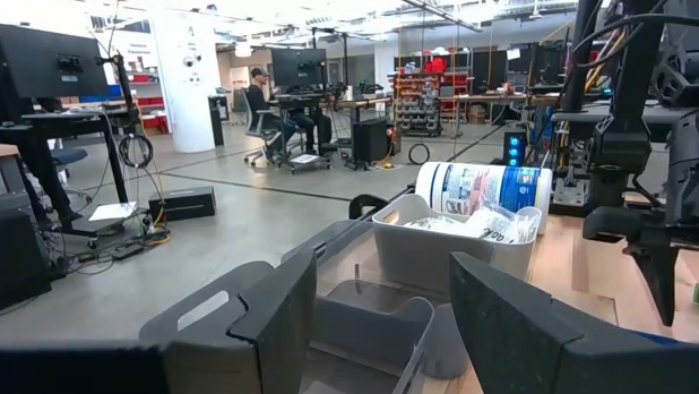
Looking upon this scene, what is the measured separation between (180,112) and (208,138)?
421 millimetres

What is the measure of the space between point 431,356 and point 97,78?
100.57 inches

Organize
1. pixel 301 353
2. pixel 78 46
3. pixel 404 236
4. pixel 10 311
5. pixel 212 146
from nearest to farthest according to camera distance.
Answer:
pixel 301 353, pixel 404 236, pixel 10 311, pixel 78 46, pixel 212 146

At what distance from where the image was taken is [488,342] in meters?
0.08

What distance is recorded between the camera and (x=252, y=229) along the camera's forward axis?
2295mm

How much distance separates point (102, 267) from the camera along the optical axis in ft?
6.61

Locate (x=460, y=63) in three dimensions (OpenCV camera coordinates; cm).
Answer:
(125.9, -150.2, 414.6)

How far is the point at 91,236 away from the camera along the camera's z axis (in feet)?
7.48

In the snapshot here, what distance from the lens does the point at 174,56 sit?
399.3 centimetres

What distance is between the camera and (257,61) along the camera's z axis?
4735mm

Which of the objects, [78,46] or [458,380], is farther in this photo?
[78,46]

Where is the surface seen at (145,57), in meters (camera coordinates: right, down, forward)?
(-2.396, -1.639, 4.282)

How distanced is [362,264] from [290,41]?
4.76m

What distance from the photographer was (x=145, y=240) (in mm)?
2282

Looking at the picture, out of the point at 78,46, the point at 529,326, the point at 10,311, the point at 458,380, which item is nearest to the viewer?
the point at 529,326

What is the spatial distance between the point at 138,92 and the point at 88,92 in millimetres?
2511

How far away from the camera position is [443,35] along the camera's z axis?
4357mm

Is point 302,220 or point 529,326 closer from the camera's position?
point 529,326

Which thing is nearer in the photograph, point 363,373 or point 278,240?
point 363,373

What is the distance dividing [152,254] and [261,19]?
338.9 centimetres

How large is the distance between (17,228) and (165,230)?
2.550 ft

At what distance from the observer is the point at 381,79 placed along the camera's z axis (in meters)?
4.54

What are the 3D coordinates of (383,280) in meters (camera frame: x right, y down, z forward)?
(0.036, 0.086, 0.378)
